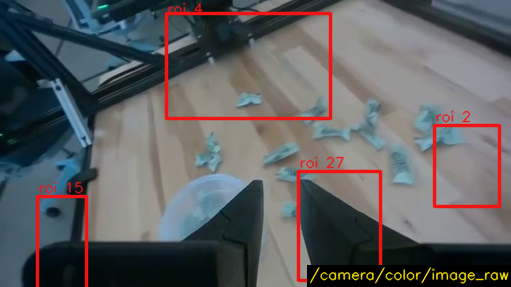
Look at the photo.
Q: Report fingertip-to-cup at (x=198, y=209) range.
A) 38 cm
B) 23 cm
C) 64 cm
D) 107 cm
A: B) 23 cm
